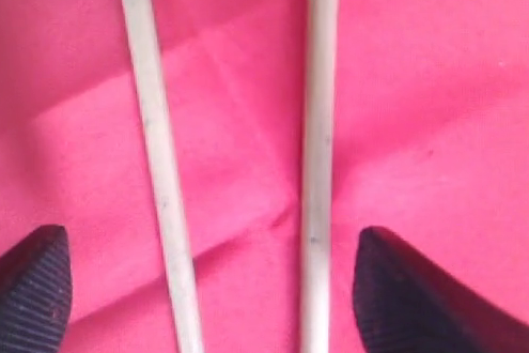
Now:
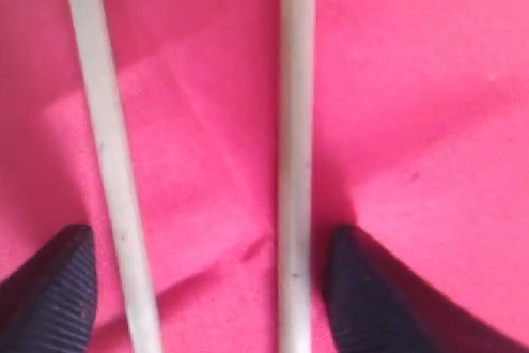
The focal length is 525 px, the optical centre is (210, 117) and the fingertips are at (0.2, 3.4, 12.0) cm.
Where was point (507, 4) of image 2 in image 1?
out of view
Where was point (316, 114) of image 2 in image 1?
[338, 96]
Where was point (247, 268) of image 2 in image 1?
[274, 235]
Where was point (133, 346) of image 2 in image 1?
[171, 302]
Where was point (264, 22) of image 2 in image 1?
[293, 11]
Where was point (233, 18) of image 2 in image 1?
[266, 7]
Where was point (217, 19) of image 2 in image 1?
[251, 7]
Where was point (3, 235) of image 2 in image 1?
[46, 207]
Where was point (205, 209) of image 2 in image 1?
[238, 179]
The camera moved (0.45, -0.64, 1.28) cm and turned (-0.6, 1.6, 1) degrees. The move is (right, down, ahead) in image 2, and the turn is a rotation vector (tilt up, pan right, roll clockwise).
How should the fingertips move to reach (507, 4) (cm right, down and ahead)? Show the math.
Match in image 1: out of view, so can't triangulate
Depth: about 11.1 cm
Right of the camera = (x - centre x) * depth / focal length = (507 - 210) * 11.1 / 525 = 6.3 cm
Down from the camera = (y - centre y) * depth / focal length = (4 - 117) * 11.1 / 525 = -2.4 cm
From the fingertips = (right, down, depth) - fingertips = (6.3, -2.4, 11.1) - (0.2, 3.4, 12.0) = (6.1, -5.8, -0.9) cm
If I closed now, would that point be between the fingertips? no
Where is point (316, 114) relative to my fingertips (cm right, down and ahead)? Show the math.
Match in image 1: (338, 96)
Lens distortion: small
Corrected for the turn = (338, 96) rotated by (0.6, -1.6, -1) degrees = (322, 89)
Parallax in y = 89 - 114 = -25 px
Pixels from centre = 89 - 117 = -28 px
Depth = (focal length * move down - pixels from centre * move ahead) / parallax = (525 * (-0.64) - (-28) * 1.28) / (-25) = (-336 - (-35.84)) / (-25) = -300.16 / (-25) = 12.0 cm
Right of the camera = (x - centre x) * depth / focal length = (316 - 210) * 12.0 / 525 = 2.4 cm
Down from the camera = (y - centre y) * depth / focal length = (114 - 117) * 12.0 / 525 = -0.1 cm
From the fingertips = (right, down, depth) - fingertips = (2.4, -0.1, 12.0) - (0.2, 3.4, 12.0) = (2.2, -3.5, 0.0) cm
If I closed now, would that point be between the fingertips? no
